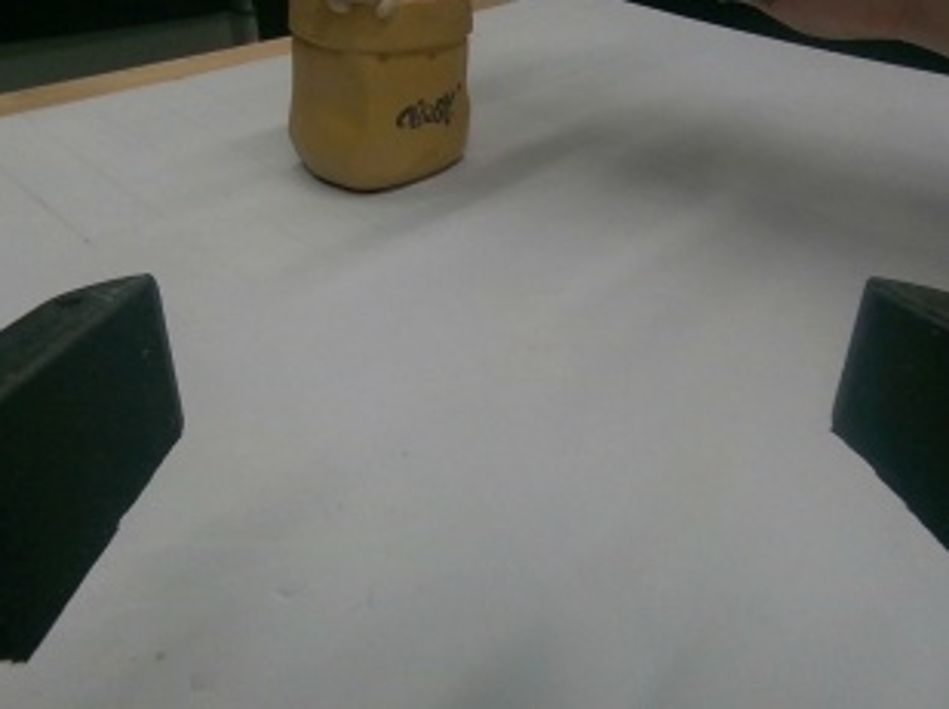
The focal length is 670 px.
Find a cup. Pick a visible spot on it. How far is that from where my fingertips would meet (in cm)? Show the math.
Where the fingertips would meet: at (503, 312), depth ~ 10.8 cm
Cup: at (379, 102), depth ~ 27.5 cm
Forward = object depth - fingertip depth = 27.5 - 10.8 = 16.7 cm
Right of the fingertips ~ -4.4 cm
Down from the fingertips ~ -9.4 cm
Straight-line distance = sqrt(forward**2 + right**2 + down**2) = sqrt(16.7**2 + (-4.4)**2 + (-9.4)**2) = 19.7 cm
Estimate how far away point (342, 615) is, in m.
0.145
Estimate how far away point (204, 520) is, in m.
0.162
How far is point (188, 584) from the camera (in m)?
0.149
